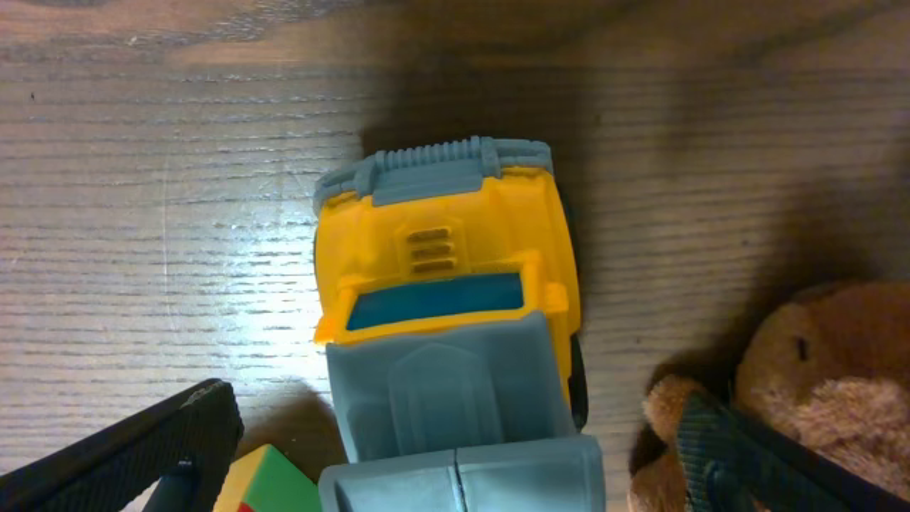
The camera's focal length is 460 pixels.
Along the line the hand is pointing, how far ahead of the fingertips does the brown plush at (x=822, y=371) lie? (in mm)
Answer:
16 mm
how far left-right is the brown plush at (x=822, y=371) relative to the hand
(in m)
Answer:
right 0.09 m
